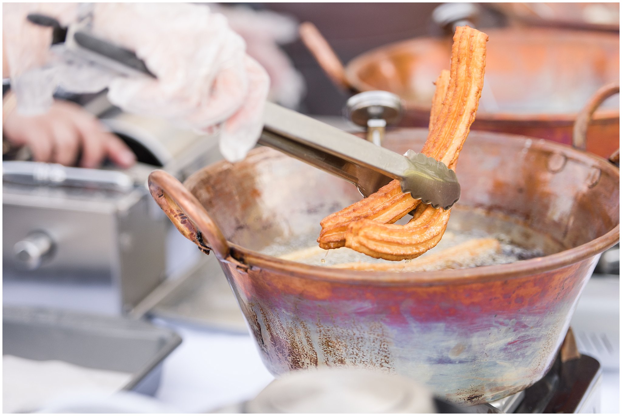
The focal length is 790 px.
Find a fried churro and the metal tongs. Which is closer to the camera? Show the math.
Fried churro: pixel (439, 145), depth ≈ 54.9 cm
Metal tongs: pixel (299, 132), depth ≈ 47.2 cm
Comparison: 47.2 < 54.9
Closer: metal tongs
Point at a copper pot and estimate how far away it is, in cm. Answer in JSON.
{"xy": [512, 81], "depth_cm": 97.8}
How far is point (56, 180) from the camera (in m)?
0.818
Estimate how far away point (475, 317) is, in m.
0.471
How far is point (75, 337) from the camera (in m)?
0.725
